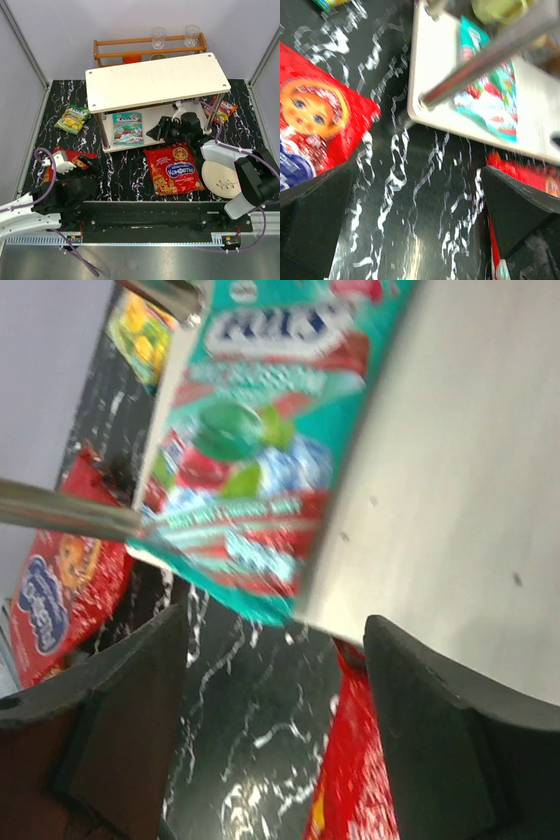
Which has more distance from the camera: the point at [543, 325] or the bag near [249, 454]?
My answer is the bag near [249, 454].
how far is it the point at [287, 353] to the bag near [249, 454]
Approximately 50 mm.
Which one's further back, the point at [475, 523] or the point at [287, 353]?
My answer is the point at [287, 353].
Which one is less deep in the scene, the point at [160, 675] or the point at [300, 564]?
The nearer one is the point at [160, 675].
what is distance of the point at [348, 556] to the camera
202 mm, roughly.
